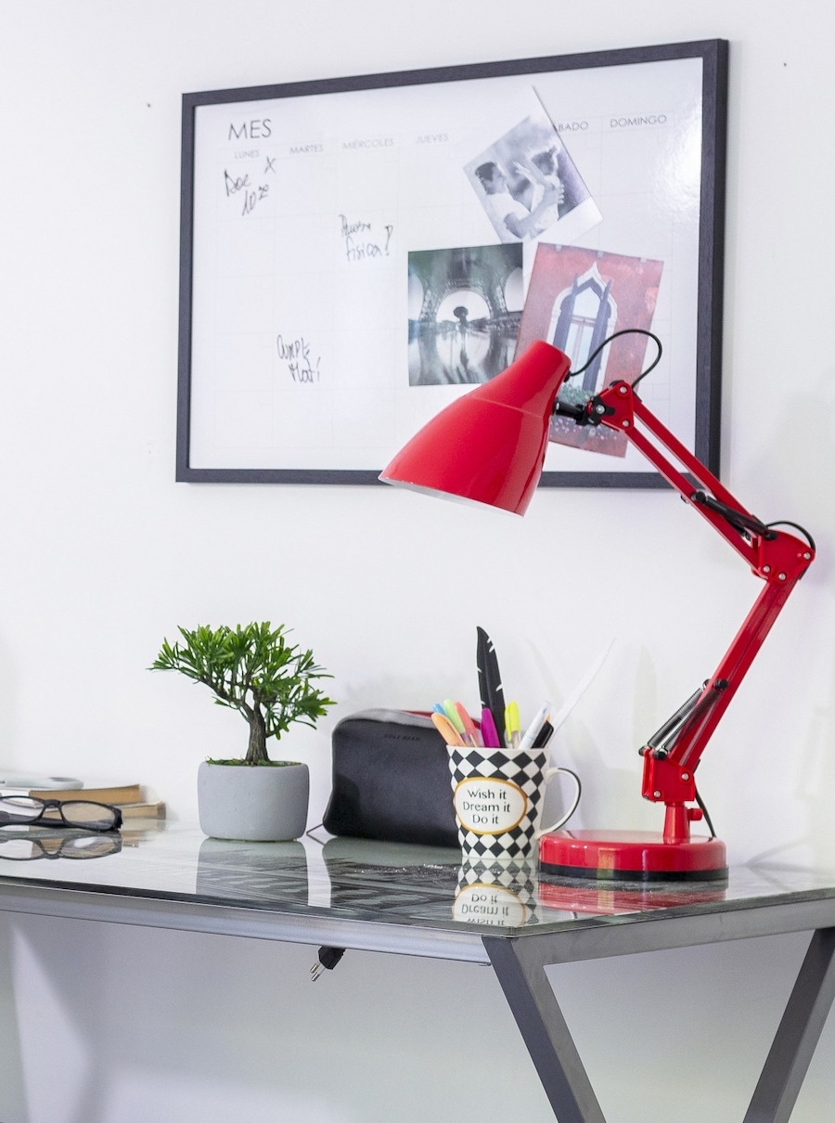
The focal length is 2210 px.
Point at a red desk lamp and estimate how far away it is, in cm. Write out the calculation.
Location: (509, 480)
Edge pixels: (528, 349), (725, 875)
Apparent span = √((725 − 528)² + (875 − 349)²) = 562 px
Actual span ≈ 46.3 cm
Depth = focal length × actual span ÷ apparent span = 2210 × 46.3 ÷ 562 = 182.1 cm
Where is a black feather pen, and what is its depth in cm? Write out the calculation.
Location: (491, 680)
Edge pixels: (481, 627), (502, 747)
Apparent span = √((502 − 481)² + (747 − 627)²) = 122 px
Actual span ≈ 10.9 cm
Depth = focal length × actual span ÷ apparent span = 2210 × 10.9 ÷ 122 = 197.5 cm
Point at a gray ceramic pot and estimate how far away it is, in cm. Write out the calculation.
Location: (252, 801)
Edge pixels: (198, 800), (306, 803)
Apparent span = √((306 − 198)² + (803 − 800)²) = 108 px
Actual span ≈ 9.9 cm
Depth = focal length × actual span ÷ apparent span = 2210 × 9.9 ÷ 108 = 202.6 cm
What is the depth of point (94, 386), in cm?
227.3
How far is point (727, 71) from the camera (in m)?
2.011
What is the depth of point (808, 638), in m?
1.969
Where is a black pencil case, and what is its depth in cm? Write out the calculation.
Location: (391, 780)
Edge pixels: (358, 713), (423, 845)
Apparent span = √((423 − 358)² + (845 − 713)²) = 147 px
Actual span ≈ 13.5 cm
Depth = focal length × actual span ÷ apparent span = 2210 × 13.5 ÷ 147 = 203.0 cm
